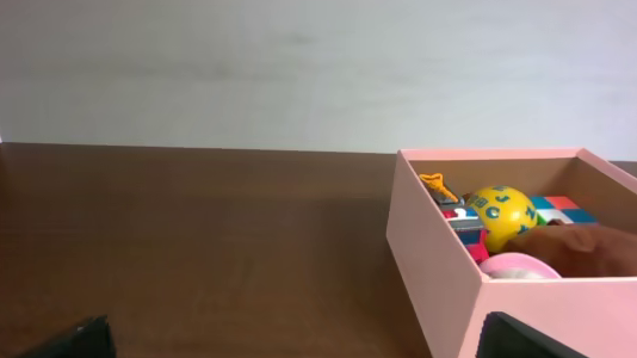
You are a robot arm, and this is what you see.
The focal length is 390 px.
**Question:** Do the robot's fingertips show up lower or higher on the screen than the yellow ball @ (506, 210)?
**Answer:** lower

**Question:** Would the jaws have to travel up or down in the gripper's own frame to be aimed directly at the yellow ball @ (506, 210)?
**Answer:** down

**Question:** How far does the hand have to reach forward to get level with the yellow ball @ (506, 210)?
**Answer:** about 240mm

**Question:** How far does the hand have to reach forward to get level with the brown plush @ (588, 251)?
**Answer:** about 171mm

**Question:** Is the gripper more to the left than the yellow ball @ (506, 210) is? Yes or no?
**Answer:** yes

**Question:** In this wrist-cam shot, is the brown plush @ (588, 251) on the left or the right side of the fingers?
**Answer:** right

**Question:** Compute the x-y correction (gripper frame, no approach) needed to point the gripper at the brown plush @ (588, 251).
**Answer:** right by 217mm, down by 91mm

